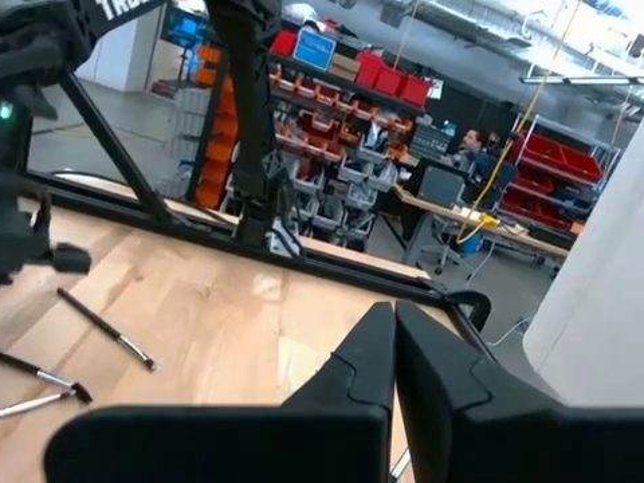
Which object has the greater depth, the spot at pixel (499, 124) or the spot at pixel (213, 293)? The spot at pixel (499, 124).
